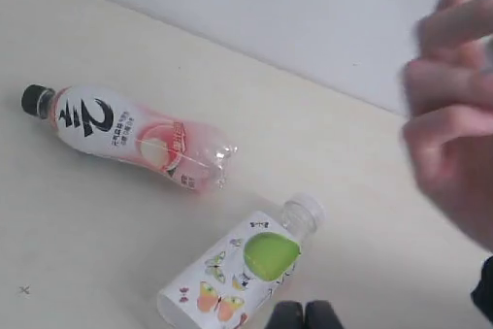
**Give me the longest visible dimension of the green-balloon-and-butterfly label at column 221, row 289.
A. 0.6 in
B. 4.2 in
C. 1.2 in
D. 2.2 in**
B

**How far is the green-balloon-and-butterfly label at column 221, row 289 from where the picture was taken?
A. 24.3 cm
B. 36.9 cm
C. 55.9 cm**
B

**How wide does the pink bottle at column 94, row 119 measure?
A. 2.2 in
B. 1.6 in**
A

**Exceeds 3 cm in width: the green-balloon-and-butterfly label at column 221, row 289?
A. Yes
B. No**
A

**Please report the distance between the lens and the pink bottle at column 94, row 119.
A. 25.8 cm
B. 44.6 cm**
B

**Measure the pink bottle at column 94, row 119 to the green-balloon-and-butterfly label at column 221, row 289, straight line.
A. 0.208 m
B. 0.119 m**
A

